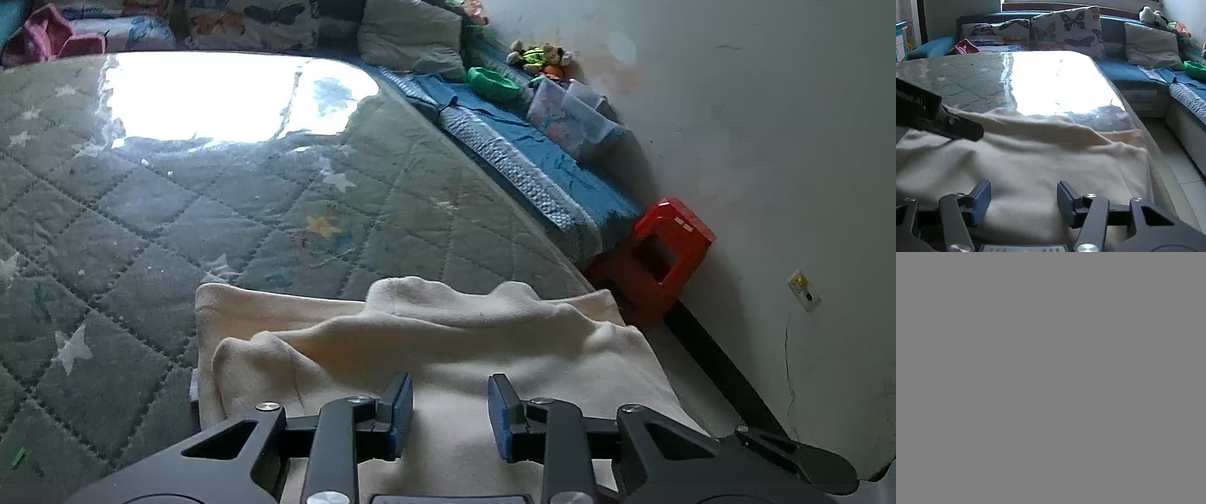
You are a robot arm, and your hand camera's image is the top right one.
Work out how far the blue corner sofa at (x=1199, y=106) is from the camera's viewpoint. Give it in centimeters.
116.0 cm
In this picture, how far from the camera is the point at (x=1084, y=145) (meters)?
0.218 m
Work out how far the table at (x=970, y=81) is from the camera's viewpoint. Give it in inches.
16.2 in
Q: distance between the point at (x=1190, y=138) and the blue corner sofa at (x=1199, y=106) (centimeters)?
22.7 cm
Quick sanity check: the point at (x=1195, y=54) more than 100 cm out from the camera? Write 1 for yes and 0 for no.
1
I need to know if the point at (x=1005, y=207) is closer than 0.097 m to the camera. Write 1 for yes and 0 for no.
0
